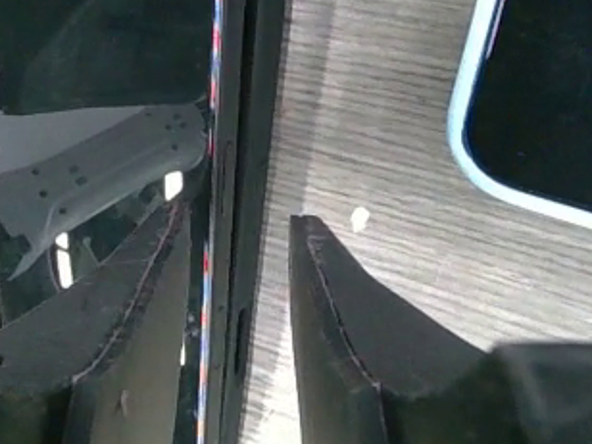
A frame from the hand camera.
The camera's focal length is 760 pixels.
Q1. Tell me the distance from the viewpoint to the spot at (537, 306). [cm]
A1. 16.0 cm

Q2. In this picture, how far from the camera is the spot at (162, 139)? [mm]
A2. 154 mm

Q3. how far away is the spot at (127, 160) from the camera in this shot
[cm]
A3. 16.0 cm

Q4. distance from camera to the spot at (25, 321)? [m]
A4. 0.089 m

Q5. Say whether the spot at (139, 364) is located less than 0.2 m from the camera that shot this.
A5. Yes

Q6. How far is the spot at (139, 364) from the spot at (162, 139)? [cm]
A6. 7.3 cm

